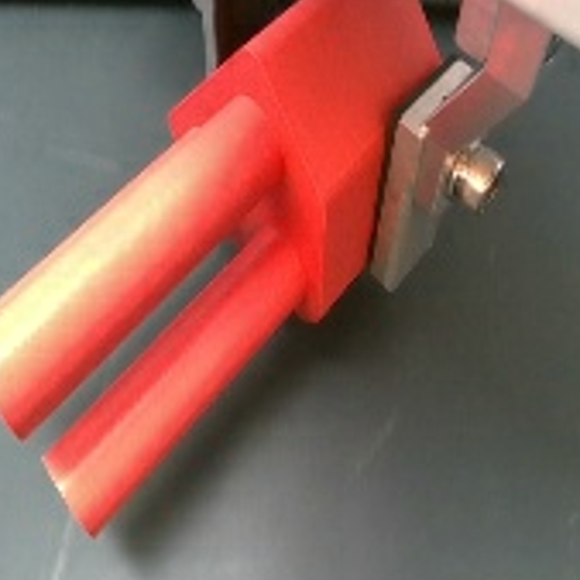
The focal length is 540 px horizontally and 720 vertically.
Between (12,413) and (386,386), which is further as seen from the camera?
(386,386)

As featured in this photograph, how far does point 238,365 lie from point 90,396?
1.73 inches

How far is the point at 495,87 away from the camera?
0.117m

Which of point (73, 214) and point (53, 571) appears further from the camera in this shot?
point (73, 214)

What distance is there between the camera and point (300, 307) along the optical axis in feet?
0.473

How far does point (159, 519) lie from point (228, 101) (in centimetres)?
7.6

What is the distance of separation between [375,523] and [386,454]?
13 mm

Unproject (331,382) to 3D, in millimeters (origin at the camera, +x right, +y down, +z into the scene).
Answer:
(11, 18, 144)

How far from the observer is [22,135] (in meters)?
0.193

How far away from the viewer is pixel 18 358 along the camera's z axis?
0.098 m

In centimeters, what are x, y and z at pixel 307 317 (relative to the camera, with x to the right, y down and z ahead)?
(0.5, 0.5, 14.5)

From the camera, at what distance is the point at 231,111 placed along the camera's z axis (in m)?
0.118

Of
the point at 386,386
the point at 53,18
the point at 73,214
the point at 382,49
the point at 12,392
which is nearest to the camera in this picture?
the point at 12,392

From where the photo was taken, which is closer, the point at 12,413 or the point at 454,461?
the point at 12,413

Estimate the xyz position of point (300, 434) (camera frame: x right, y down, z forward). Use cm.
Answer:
(0.3, 2.7, 13.8)

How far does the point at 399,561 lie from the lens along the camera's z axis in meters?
0.123

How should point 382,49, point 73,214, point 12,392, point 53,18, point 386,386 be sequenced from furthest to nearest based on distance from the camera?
point 53,18, point 73,214, point 386,386, point 382,49, point 12,392

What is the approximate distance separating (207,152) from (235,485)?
6.1 cm

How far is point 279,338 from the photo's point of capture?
15.1cm

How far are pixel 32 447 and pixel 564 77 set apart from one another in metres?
0.198

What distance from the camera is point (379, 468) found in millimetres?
133

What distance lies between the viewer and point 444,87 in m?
0.118

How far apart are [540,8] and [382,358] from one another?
89 millimetres
